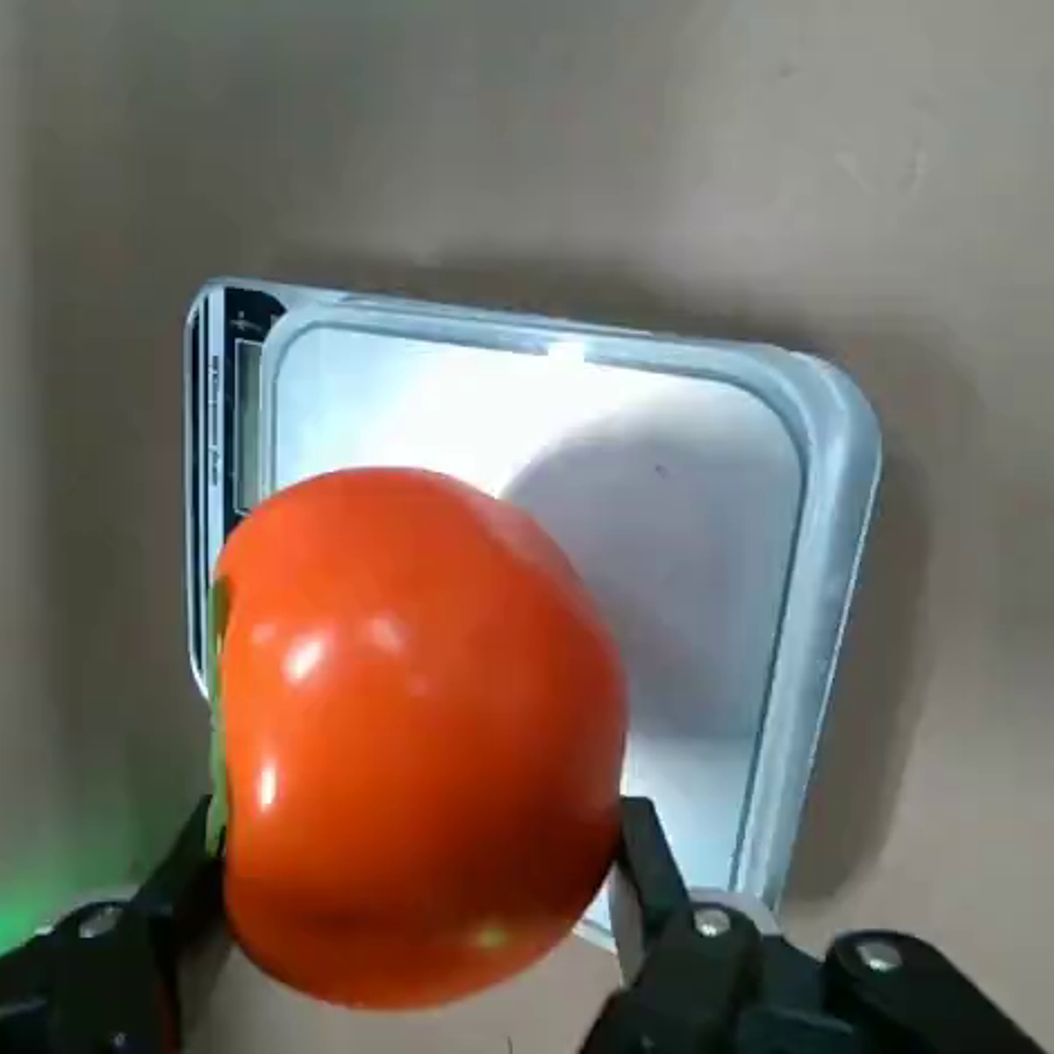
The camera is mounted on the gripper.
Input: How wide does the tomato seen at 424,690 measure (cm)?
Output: 6.1
